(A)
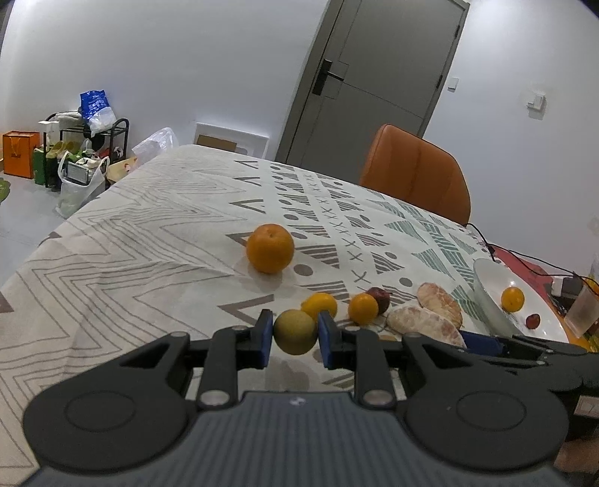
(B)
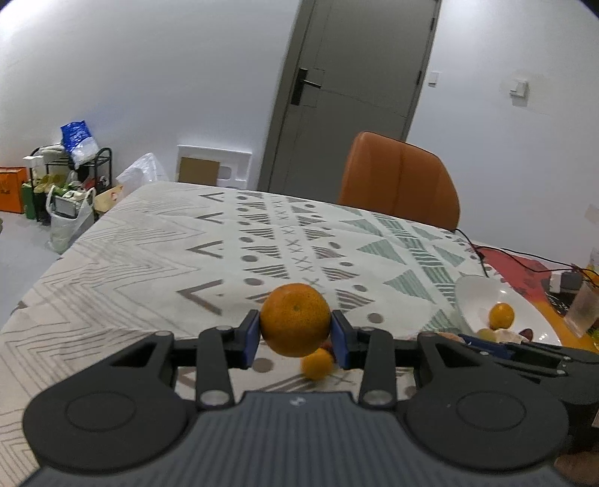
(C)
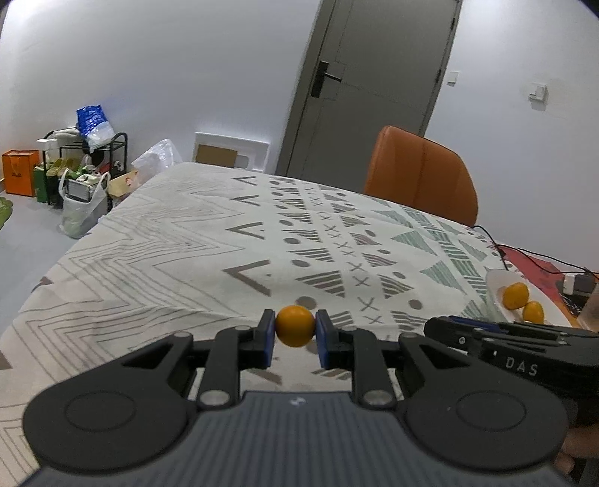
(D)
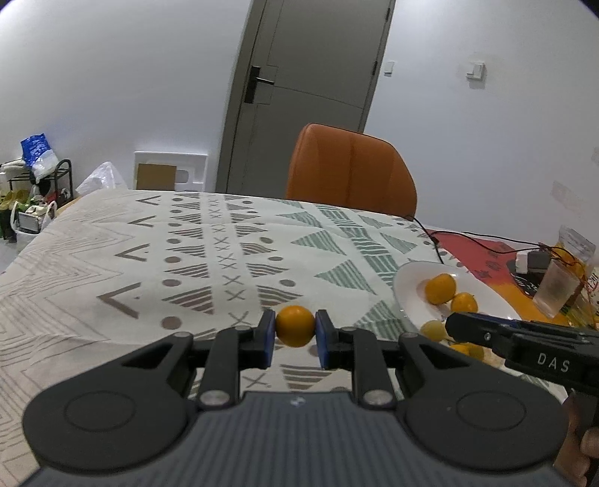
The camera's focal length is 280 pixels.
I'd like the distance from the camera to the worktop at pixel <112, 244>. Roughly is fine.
29 centimeters.
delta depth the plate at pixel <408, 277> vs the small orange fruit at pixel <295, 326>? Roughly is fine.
19 centimeters.
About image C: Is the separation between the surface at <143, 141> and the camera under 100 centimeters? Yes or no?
No.
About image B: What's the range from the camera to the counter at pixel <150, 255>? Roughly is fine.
28 centimeters.
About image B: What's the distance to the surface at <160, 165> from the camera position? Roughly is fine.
145 centimeters.
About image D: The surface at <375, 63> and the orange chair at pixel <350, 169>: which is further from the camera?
The surface at <375, 63>.
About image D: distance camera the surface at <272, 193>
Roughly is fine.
179 centimeters.
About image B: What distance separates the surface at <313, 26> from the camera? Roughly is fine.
124 centimeters.
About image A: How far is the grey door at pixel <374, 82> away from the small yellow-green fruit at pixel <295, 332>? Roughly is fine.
178 centimeters.
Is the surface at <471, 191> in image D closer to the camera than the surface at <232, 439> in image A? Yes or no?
No.
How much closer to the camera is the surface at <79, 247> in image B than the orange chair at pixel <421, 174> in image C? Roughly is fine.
57 centimeters.
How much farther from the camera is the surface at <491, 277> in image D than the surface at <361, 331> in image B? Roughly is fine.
38 centimeters.
